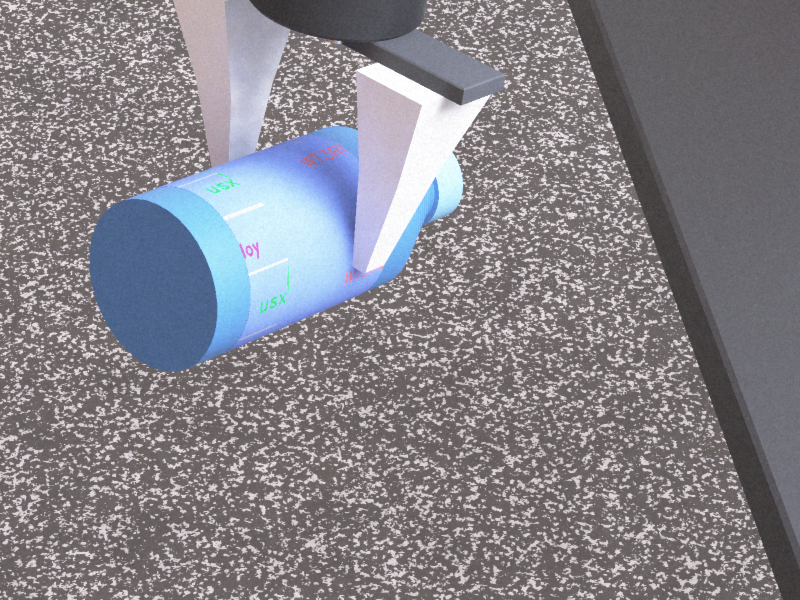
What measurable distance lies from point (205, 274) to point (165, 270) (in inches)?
0.70

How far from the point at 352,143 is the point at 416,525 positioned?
1.45 meters

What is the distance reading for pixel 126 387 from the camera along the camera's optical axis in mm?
2535

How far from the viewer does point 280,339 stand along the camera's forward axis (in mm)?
2593

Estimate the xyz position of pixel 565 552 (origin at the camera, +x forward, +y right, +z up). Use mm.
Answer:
(2375, 135, -206)

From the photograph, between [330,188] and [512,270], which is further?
[512,270]

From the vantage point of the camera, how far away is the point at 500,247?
2.71 m

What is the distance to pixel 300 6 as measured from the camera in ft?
2.95

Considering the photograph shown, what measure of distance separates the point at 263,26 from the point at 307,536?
1461 millimetres

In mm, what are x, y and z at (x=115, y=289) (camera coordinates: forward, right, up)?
(930, -91, 3)

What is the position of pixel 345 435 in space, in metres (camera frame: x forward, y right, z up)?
(2.489, -0.047, -0.116)

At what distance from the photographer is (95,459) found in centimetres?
245.7

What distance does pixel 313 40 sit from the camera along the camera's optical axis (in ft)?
9.82

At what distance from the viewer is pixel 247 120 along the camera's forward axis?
968 millimetres

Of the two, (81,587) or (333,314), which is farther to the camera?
(333,314)

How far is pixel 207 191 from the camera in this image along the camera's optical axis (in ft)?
3.01

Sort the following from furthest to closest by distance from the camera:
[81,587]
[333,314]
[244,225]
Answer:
[333,314] → [81,587] → [244,225]

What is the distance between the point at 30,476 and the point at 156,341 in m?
1.54

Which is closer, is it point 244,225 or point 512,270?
point 244,225

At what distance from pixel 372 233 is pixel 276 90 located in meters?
2.00

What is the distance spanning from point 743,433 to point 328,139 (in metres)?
0.19

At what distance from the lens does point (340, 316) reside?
262.2cm

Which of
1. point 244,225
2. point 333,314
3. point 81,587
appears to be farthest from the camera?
point 333,314
